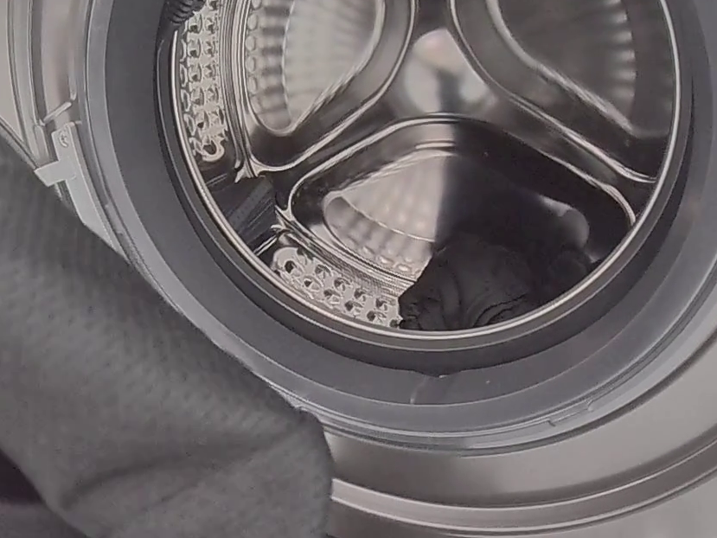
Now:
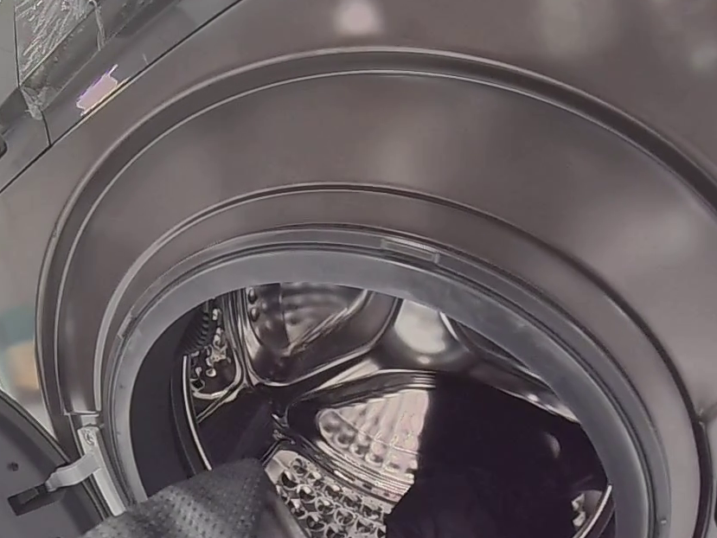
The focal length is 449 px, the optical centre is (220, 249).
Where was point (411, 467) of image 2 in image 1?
[427, 240]
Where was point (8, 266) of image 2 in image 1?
out of view
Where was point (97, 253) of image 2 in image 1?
out of view
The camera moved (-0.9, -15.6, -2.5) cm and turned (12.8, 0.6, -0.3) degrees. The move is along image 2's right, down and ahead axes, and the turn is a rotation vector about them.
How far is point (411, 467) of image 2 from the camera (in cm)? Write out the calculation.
Same point in image 1: (427, 240)
Lens distortion: too large to triangulate
Estimated depth ≈ 47.2 cm
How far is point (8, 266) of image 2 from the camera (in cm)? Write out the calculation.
Same point in image 1: out of view, so can't triangulate
Estimated depth ≈ 31.8 cm
